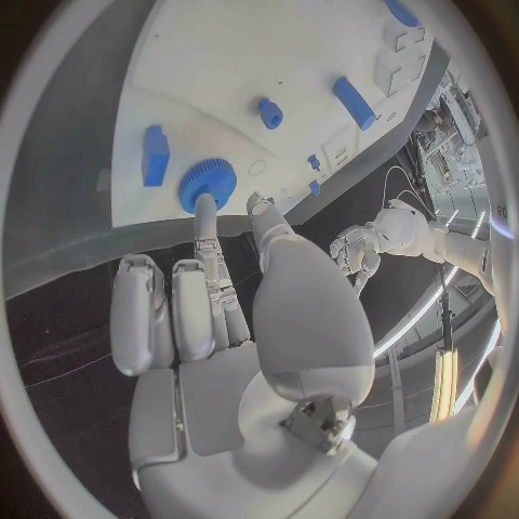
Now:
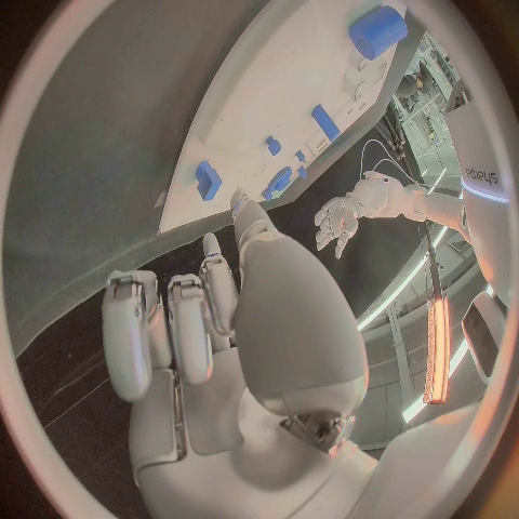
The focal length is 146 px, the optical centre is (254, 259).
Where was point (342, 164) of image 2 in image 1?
[358, 192]
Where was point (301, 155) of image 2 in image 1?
[315, 161]
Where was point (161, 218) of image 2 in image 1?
[112, 208]
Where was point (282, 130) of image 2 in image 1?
[289, 99]
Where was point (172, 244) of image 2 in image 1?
[141, 246]
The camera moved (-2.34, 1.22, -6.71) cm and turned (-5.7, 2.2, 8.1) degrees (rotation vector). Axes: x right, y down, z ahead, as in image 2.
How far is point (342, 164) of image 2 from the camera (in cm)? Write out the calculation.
In image 1: (358, 192)
Lens distortion: too large to triangulate
Depth by eye ≈ 69.7 cm
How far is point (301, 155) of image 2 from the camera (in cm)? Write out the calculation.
In image 1: (315, 161)
Lens distortion: too large to triangulate
Depth by eye ≈ 24.6 cm
